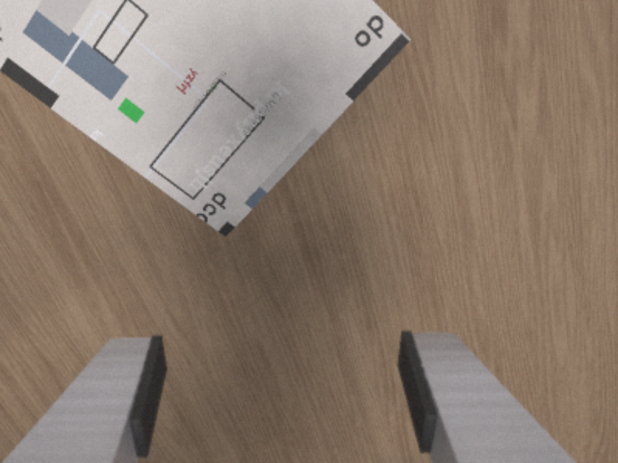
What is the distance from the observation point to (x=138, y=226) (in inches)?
13.17

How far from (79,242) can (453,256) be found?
21.7 centimetres

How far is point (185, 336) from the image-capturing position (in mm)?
373

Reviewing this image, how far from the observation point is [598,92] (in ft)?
1.019

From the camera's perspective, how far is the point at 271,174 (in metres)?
0.295

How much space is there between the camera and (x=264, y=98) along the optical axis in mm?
277

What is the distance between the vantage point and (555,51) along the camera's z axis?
300 mm

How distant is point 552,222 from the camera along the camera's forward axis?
0.345m

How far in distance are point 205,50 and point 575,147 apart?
0.197 m

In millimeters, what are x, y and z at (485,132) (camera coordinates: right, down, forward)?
(91, -51, 318)

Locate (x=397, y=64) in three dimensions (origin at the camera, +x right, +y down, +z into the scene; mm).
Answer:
(43, -81, 299)

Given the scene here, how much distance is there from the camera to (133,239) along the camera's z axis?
0.338m
